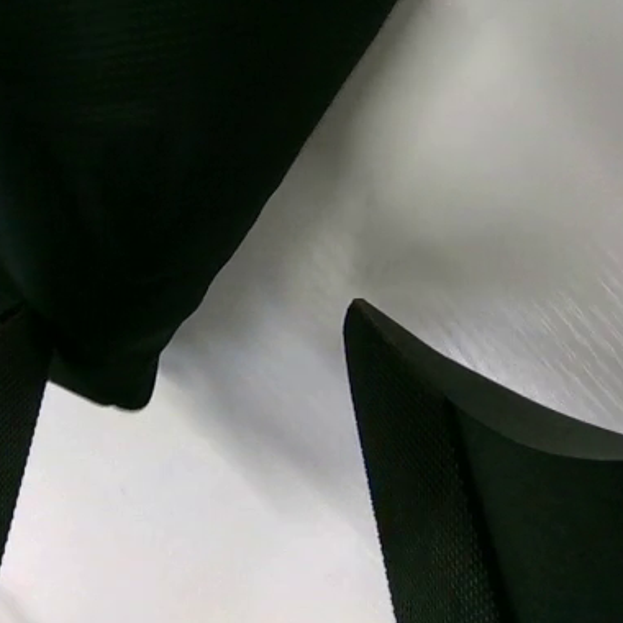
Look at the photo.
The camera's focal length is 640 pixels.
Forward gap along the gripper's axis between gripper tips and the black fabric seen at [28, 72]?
About 1.5 cm.
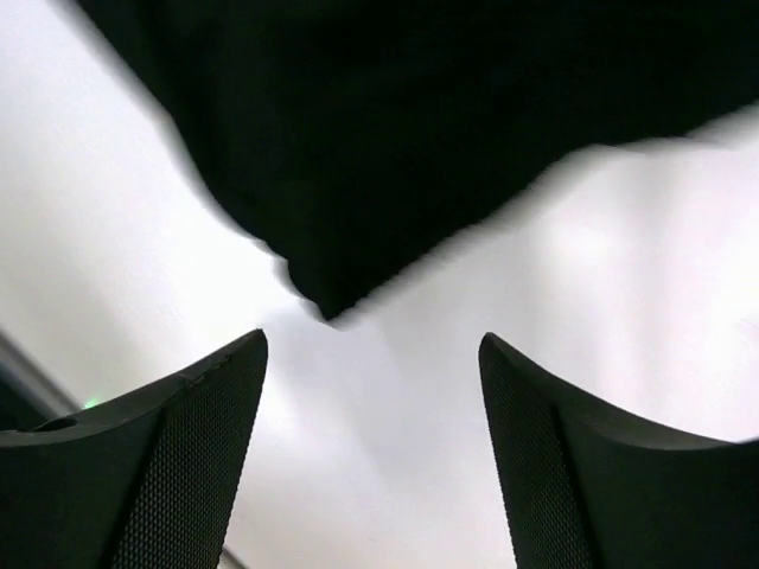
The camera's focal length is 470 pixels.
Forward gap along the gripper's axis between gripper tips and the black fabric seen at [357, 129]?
About 7.0 cm.
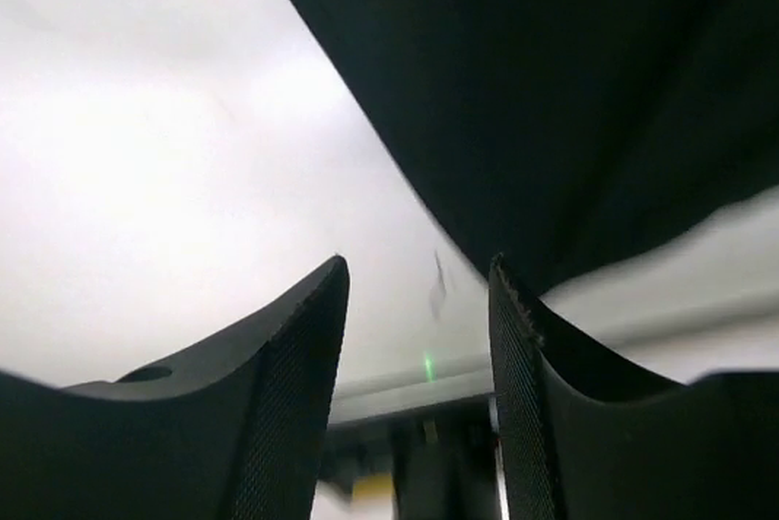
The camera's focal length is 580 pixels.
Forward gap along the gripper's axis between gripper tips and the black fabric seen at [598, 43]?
About 8.7 cm.
